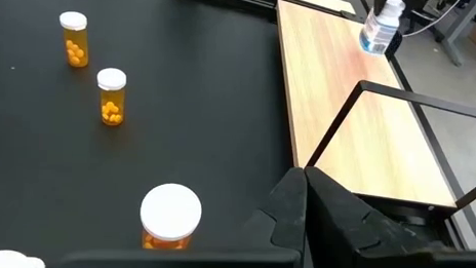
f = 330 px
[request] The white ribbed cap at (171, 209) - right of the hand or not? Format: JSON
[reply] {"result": false}
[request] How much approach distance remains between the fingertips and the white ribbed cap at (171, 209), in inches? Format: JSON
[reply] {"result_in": 4.6}
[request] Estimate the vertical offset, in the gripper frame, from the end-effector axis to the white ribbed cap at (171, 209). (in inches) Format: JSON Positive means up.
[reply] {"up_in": -3.7}
